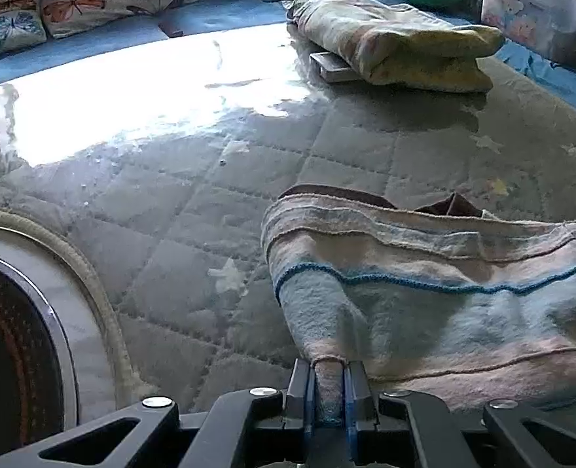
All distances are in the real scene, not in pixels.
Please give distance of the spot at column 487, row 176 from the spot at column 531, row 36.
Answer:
144.1 centimeters
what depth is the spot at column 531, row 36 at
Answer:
141.8 centimeters
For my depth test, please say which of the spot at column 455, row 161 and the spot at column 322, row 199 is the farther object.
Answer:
the spot at column 455, row 161
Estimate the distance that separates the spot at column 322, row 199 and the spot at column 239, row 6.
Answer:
158.4 centimeters
